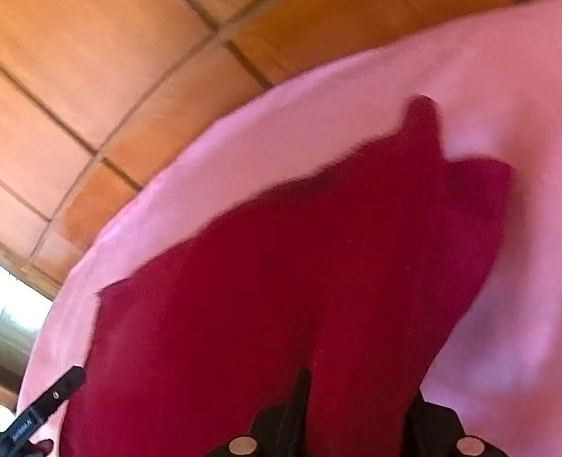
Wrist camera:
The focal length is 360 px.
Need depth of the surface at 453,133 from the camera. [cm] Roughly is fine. 22 centimetres
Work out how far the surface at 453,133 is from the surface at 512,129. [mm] 43 millimetres
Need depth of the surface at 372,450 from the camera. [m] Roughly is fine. 0.08 metres
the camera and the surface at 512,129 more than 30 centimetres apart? nope
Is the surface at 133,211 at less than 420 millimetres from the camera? nope
